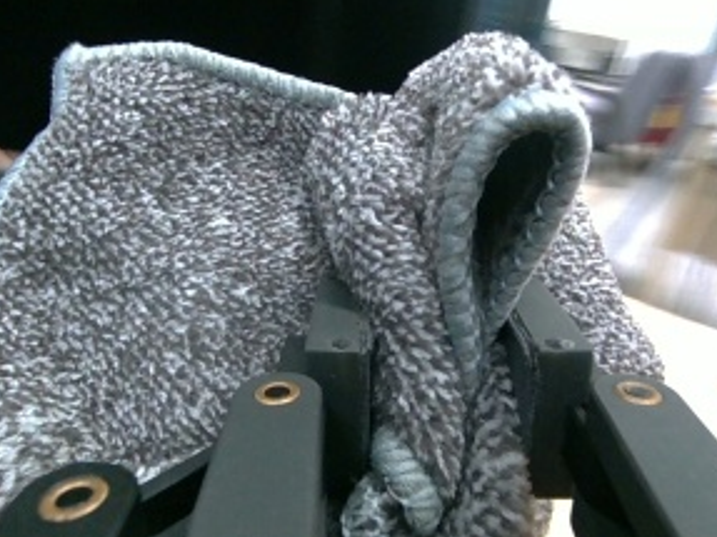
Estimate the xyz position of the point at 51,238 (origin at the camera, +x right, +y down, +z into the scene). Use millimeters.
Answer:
(-65, -6, 118)

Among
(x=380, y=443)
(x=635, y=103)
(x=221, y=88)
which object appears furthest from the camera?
(x=635, y=103)

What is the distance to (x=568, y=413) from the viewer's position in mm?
74

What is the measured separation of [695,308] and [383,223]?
66.45 inches

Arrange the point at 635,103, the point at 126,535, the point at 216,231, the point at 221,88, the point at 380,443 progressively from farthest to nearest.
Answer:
1. the point at 635,103
2. the point at 221,88
3. the point at 216,231
4. the point at 380,443
5. the point at 126,535

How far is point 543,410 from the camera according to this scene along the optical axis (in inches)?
2.94

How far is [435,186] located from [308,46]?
1395mm

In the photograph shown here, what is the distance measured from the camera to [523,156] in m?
0.082

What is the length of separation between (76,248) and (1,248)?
15mm

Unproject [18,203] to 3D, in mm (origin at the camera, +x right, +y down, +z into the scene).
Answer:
(-74, -14, 121)

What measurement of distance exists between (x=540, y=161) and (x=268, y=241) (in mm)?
67

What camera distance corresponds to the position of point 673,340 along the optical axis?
444 millimetres

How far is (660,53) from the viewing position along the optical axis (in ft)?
8.997

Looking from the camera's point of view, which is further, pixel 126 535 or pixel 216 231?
pixel 216 231

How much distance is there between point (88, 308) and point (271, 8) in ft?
4.318

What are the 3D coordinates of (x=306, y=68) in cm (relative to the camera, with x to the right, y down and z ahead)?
(-13.1, -50.8, 139.0)

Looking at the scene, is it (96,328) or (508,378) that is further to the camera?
(96,328)

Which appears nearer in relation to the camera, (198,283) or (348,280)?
(348,280)

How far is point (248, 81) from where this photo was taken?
165 millimetres

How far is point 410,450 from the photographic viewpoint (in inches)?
3.07

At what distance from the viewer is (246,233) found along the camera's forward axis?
127mm

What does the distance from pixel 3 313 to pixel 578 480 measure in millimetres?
107

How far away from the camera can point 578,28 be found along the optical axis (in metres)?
3.426
